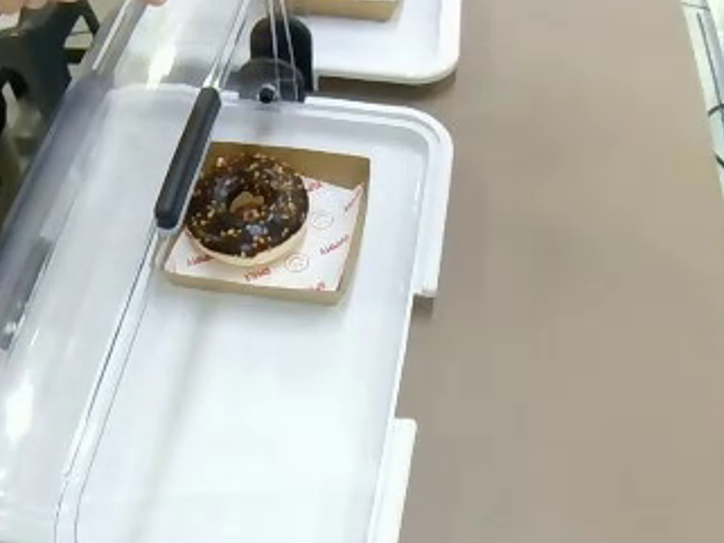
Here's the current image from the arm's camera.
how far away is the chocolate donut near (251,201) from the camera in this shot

around 612mm

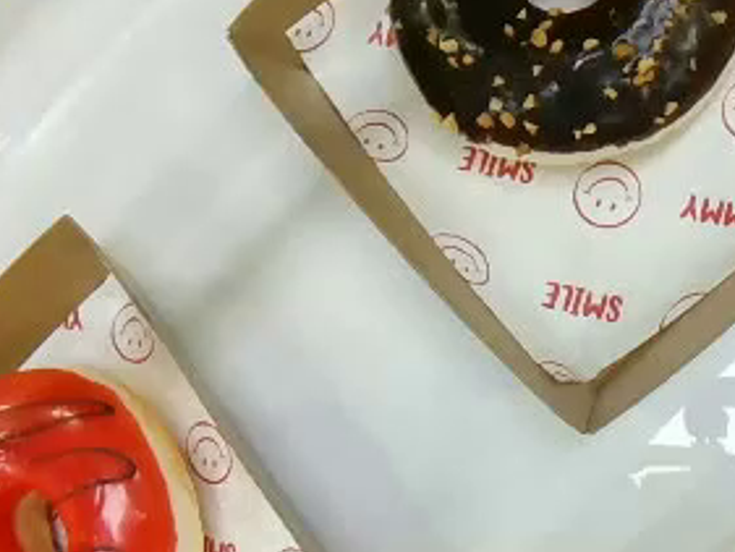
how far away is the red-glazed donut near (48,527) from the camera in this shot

around 255mm

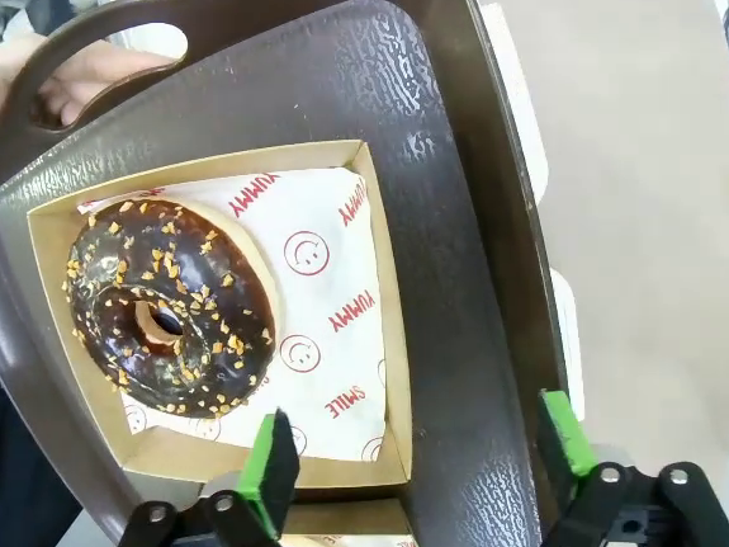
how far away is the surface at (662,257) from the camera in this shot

around 390mm

